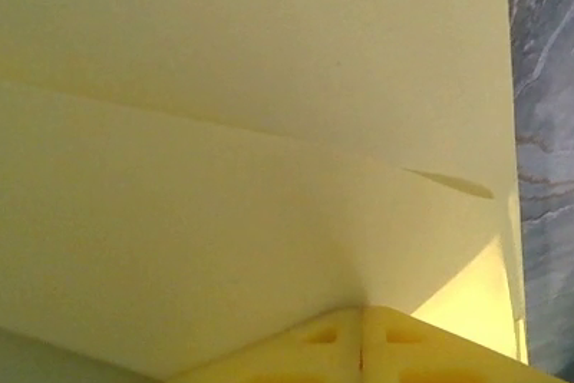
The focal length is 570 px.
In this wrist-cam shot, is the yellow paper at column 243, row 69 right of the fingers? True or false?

false

